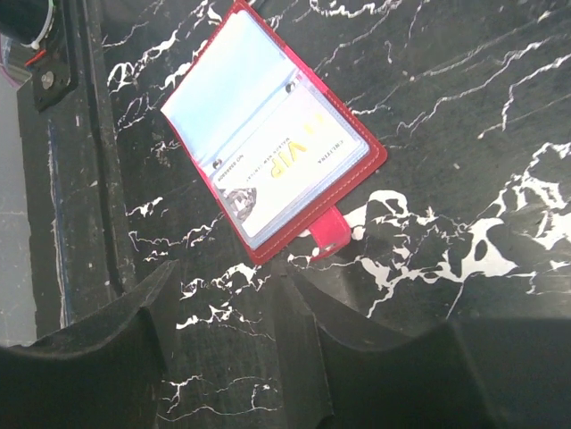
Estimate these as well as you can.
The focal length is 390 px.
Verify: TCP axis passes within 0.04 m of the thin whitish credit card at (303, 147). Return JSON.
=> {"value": false}
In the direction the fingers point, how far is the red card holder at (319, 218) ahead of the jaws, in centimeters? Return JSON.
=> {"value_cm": 6.6}
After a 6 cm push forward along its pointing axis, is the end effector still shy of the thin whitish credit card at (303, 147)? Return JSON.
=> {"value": true}
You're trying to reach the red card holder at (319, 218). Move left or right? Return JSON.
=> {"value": "right"}
